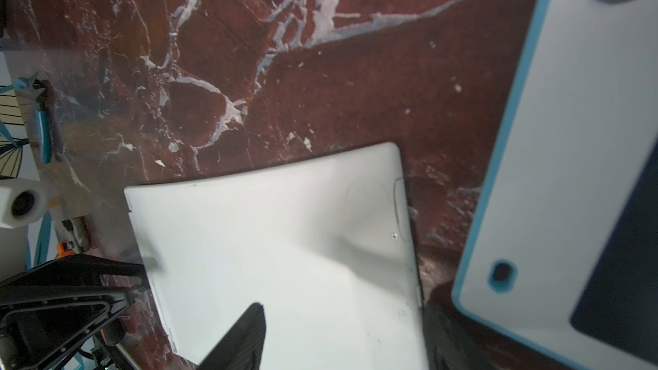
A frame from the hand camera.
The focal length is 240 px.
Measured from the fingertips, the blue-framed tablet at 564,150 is 8.6 centimetres away.
